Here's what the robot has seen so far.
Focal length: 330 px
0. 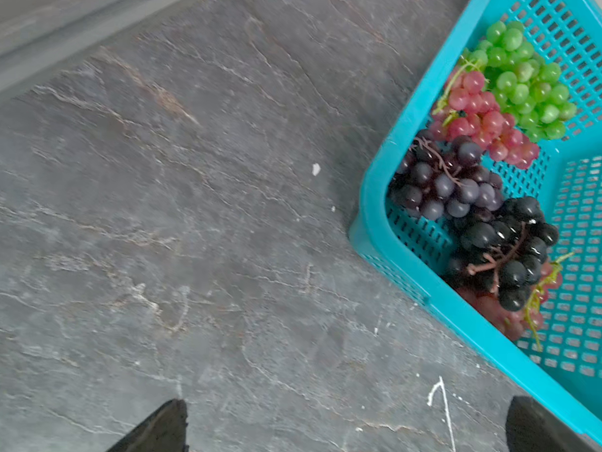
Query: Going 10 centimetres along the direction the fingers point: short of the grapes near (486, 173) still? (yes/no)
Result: Yes
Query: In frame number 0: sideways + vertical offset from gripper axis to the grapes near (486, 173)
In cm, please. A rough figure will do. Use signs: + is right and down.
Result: 11, -1
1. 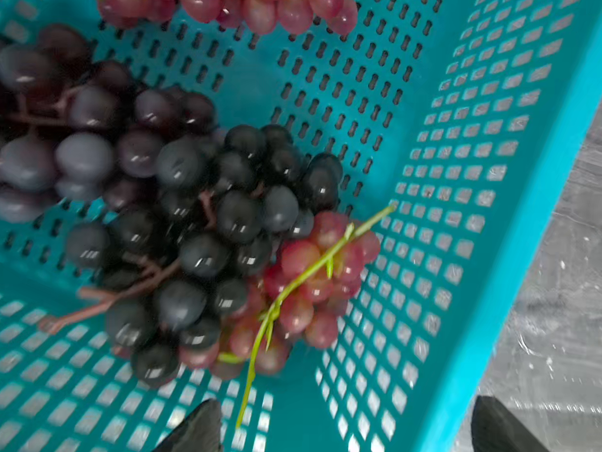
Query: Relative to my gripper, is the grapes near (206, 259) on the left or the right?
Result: left
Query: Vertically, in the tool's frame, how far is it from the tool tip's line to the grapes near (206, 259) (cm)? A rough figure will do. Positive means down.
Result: -2
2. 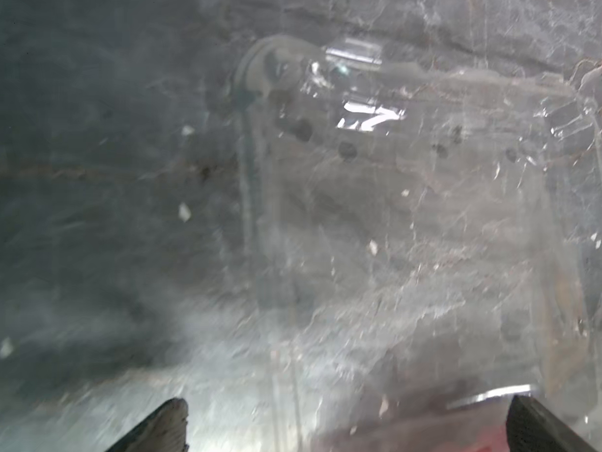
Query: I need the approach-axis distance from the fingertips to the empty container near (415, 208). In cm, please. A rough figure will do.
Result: 7
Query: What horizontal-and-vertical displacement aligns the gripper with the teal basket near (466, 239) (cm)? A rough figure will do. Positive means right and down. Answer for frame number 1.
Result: 5, -3
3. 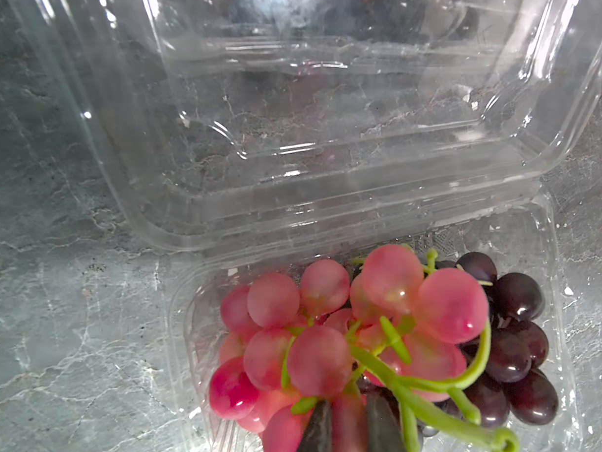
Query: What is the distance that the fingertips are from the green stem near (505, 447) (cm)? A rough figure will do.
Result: 5
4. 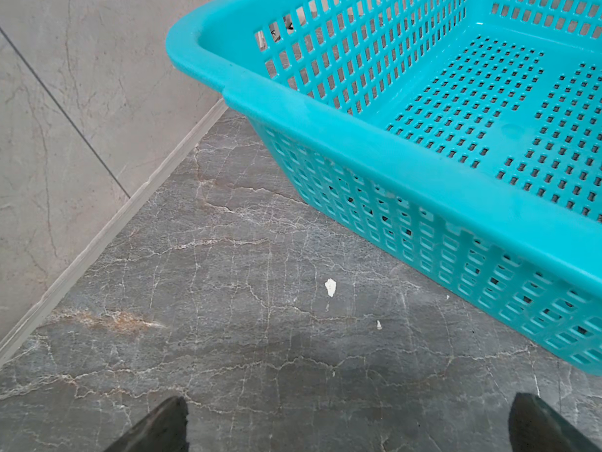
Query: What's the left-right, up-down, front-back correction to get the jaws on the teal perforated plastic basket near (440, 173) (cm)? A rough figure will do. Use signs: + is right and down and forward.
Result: 2, -6, 2
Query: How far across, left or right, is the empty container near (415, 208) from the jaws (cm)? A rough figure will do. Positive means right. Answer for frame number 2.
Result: 3
